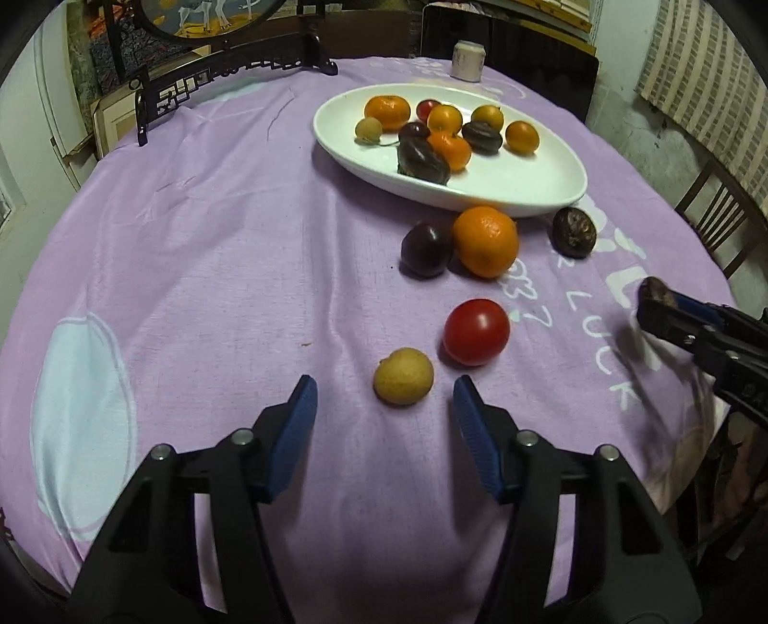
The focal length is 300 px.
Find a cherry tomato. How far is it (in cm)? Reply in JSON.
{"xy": [476, 331], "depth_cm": 12.2}
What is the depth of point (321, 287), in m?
0.16
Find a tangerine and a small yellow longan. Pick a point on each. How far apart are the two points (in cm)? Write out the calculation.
Tangerine: at (486, 240), depth ≈ 14.6 cm
Small yellow longan: at (403, 376), depth ≈ 11.6 cm
Offset across the image ≈ 7.7 cm
Depth offset = 14.6 − 11.6 = 3.0 cm
Distance = √(offset across the image² + depth offset²) = √(7.7² + 3.0²) = 8.3 cm
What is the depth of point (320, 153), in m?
0.24
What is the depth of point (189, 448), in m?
0.10
